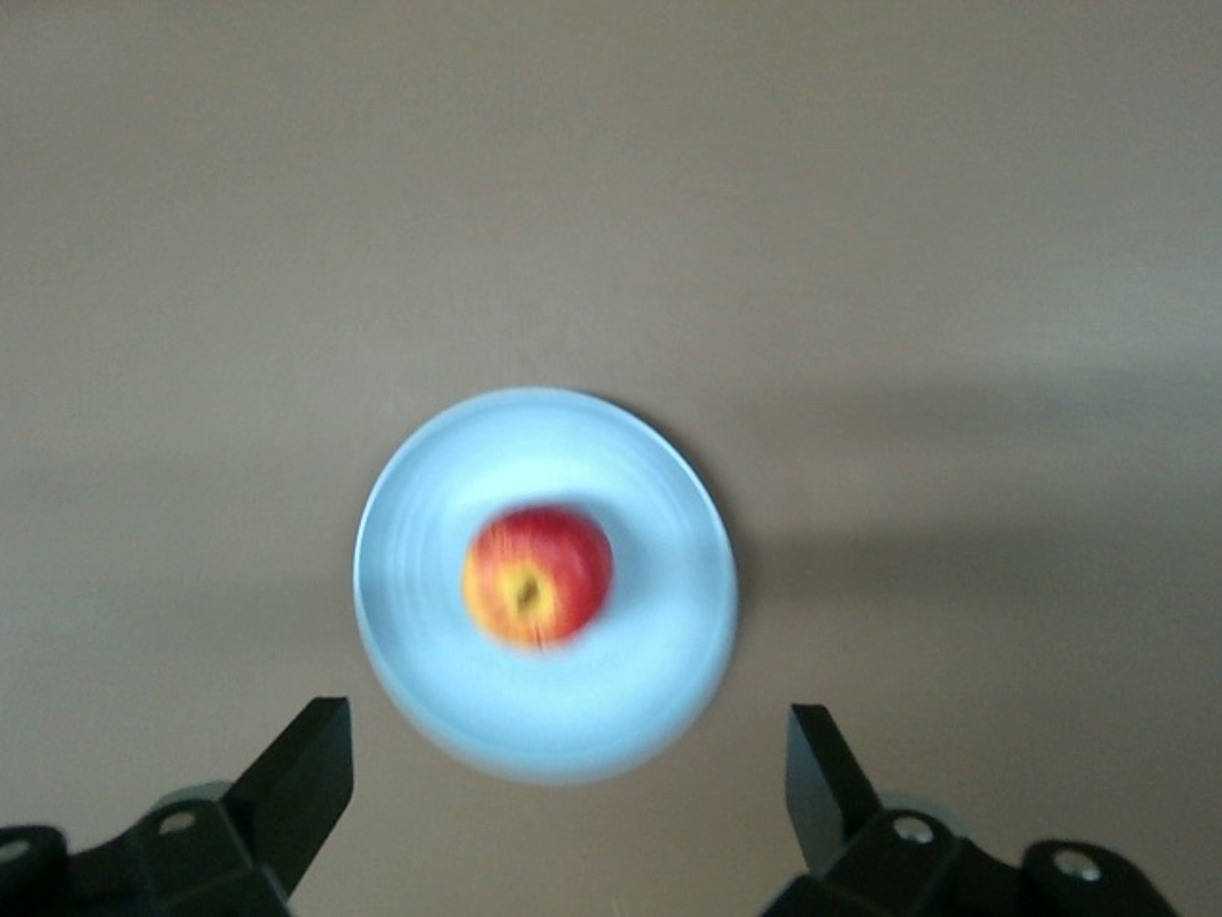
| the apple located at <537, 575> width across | 6.8 centimeters. |
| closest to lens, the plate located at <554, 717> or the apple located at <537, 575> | The apple. |
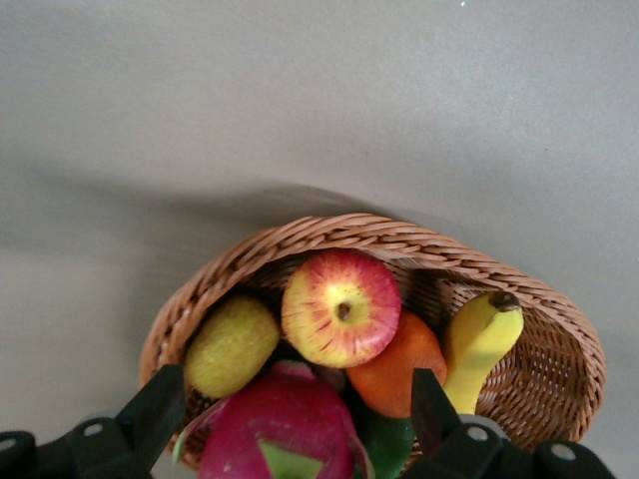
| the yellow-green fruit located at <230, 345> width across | 4.3 centimeters. |
